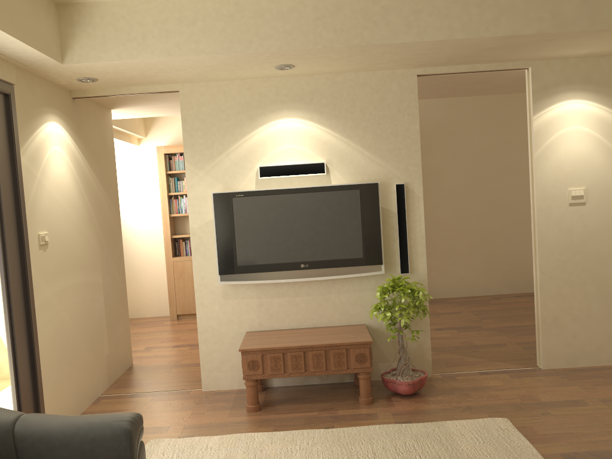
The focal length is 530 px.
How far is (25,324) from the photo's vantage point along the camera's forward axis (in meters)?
3.52

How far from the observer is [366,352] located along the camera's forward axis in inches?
157

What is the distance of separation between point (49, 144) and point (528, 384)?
414 cm

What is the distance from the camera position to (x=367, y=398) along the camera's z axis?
13.2ft

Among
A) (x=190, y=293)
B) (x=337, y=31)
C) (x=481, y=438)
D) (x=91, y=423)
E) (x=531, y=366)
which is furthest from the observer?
(x=190, y=293)

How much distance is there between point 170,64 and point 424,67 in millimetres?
2041

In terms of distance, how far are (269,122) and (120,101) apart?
1.57m

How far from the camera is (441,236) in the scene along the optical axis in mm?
7718

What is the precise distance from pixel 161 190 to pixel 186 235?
707 mm

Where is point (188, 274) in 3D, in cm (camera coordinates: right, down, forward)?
(-165, 63, 744)

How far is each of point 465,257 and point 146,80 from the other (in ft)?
17.3

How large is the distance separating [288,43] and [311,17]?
235mm

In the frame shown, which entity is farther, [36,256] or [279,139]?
[279,139]

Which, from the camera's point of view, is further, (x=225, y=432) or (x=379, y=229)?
(x=379, y=229)

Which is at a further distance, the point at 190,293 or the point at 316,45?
the point at 190,293

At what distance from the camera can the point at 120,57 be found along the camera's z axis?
3.59 metres

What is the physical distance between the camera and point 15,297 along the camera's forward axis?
3.42 meters

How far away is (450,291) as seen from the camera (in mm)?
7766

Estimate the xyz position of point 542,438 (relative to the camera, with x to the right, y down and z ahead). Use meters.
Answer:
(1.48, 1.31, 3.31)

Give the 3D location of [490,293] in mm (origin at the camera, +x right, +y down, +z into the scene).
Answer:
(2711, 933, 7769)

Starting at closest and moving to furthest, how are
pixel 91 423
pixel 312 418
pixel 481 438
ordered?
pixel 91 423, pixel 481 438, pixel 312 418

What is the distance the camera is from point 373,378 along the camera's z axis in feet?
14.9

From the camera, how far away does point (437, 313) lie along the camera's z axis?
22.4 ft
